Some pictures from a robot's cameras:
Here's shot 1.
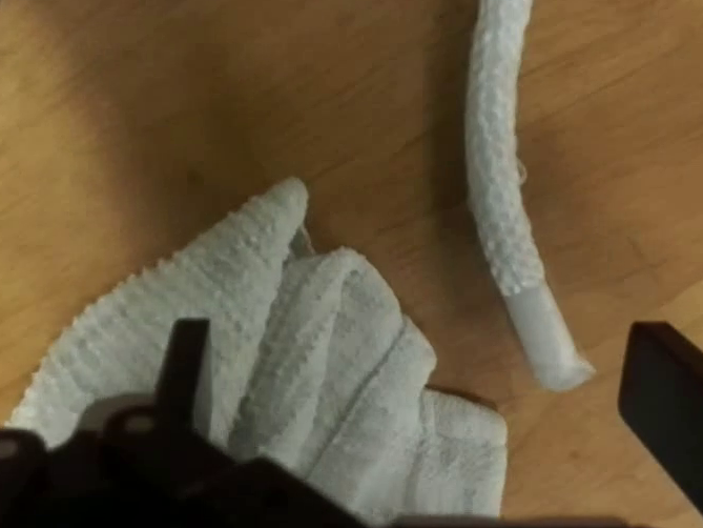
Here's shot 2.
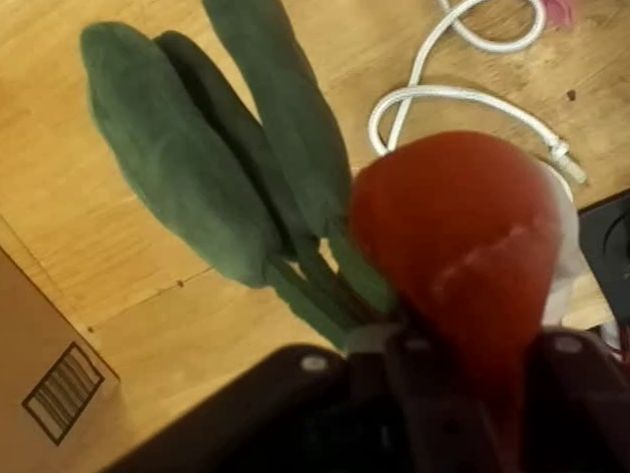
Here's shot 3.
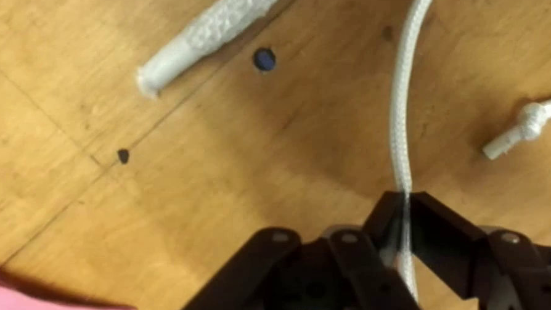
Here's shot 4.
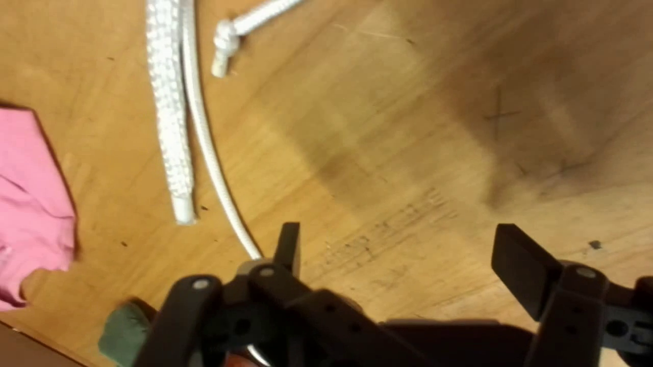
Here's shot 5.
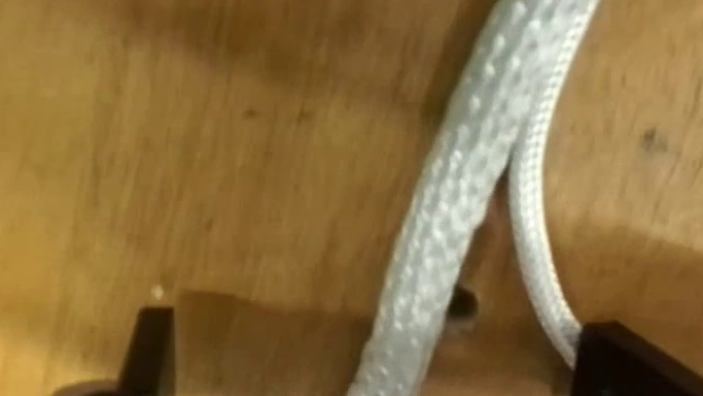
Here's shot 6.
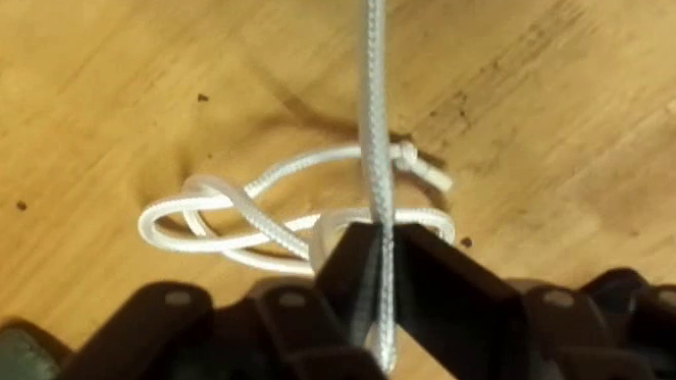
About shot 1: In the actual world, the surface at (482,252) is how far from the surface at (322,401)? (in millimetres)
72 mm
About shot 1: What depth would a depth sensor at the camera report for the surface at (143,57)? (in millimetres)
217 mm
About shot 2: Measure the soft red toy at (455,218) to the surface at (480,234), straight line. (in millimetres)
6 mm
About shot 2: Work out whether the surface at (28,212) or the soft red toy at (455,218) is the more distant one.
the surface at (28,212)
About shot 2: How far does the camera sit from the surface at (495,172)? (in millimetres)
151 mm
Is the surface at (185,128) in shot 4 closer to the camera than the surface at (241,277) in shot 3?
no
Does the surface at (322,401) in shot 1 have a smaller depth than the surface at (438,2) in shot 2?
yes
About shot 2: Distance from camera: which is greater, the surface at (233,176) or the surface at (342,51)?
the surface at (342,51)
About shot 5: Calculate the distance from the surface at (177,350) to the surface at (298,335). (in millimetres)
28 mm
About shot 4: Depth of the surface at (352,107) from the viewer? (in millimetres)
170 mm
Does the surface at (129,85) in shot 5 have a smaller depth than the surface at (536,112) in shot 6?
yes
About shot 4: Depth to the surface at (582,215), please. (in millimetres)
173 mm
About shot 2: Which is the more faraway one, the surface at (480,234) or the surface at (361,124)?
the surface at (361,124)
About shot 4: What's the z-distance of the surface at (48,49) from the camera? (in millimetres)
192 mm
